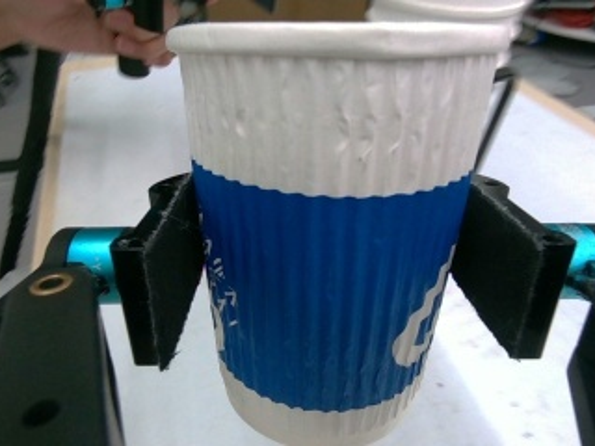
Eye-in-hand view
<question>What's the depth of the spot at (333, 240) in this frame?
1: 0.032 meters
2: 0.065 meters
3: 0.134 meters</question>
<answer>2</answer>
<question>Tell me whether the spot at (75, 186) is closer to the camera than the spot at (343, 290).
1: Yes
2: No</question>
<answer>2</answer>
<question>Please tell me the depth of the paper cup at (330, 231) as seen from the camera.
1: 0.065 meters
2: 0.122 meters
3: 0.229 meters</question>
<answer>1</answer>
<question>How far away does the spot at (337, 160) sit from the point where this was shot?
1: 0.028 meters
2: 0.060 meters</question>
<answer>2</answer>
